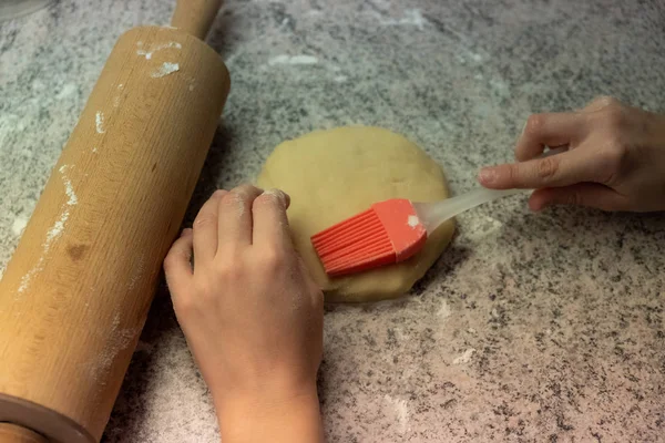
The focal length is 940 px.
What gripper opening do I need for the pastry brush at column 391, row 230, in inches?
1.5 in
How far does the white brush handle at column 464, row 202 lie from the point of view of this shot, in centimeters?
57.5 cm
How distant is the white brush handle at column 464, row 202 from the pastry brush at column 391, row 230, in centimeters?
5.3 cm
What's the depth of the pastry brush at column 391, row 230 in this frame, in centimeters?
55.6 cm
